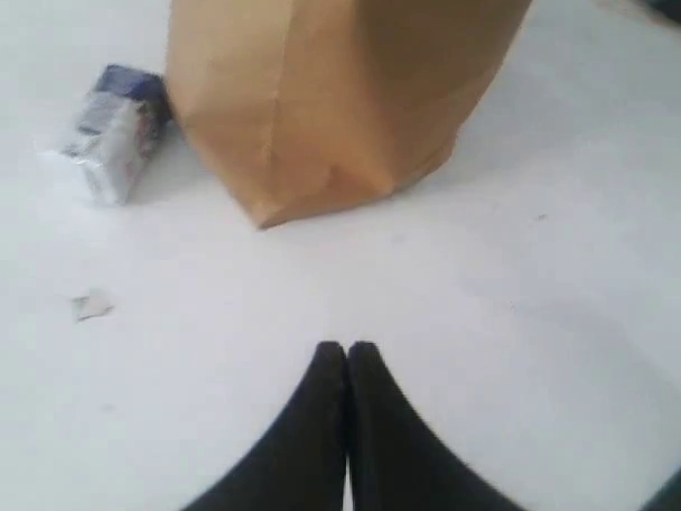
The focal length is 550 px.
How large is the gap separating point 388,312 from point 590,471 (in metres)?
0.16

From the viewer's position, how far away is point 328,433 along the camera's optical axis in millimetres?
82

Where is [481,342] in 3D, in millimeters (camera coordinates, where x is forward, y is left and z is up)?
(393, -99, -61)

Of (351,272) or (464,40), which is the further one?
(351,272)

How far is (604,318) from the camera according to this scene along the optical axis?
0.42m

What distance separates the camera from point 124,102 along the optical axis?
0.39 metres

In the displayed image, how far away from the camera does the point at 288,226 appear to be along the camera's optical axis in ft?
1.37

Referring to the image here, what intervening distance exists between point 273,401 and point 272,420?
0.01 meters

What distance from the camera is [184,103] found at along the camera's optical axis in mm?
359

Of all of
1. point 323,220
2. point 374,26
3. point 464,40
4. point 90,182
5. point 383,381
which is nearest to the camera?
point 383,381

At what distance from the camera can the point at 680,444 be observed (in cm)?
37.7

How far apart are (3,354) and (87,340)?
4.6 cm

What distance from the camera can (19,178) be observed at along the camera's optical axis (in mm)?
397

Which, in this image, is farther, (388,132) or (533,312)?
(533,312)

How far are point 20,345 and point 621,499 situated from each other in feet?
1.24

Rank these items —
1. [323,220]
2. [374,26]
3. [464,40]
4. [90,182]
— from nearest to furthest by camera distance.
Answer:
1. [374,26]
2. [464,40]
3. [90,182]
4. [323,220]

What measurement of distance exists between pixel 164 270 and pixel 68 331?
0.225ft

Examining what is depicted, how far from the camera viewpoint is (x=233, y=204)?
421mm

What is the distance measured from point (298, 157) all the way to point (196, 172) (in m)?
0.11

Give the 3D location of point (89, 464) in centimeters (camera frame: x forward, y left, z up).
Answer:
(30.9, 13.8, -11.4)

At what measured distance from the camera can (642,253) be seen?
0.47 m

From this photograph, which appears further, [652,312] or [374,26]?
[652,312]

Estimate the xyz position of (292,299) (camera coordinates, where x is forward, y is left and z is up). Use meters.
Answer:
(0.385, 0.033, -0.031)
